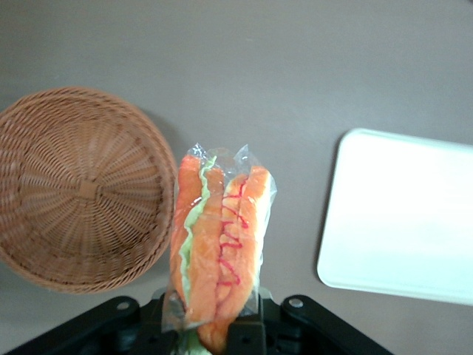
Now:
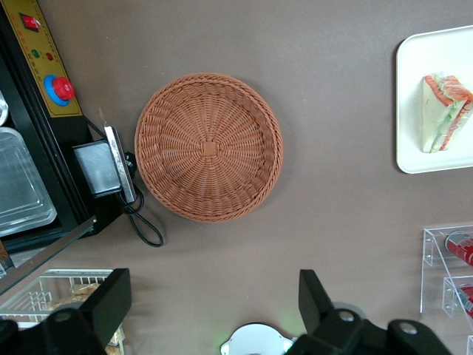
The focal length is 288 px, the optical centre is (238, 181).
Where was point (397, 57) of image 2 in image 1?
[340, 146]
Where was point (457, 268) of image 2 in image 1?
out of view
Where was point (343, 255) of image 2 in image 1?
out of view
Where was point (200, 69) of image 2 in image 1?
[108, 88]
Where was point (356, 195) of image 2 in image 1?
hidden
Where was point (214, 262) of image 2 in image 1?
hidden
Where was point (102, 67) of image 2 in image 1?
out of view
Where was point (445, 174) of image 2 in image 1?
[367, 295]
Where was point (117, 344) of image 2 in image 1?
out of view
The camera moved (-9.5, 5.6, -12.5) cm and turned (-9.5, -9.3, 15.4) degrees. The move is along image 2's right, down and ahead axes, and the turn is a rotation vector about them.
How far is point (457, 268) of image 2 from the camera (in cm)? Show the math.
Match in image 1: out of view, so can't triangulate
Depth ≈ 64.6 cm
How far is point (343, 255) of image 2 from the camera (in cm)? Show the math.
Match in image 1: out of view, so can't triangulate
Depth ≈ 65.7 cm
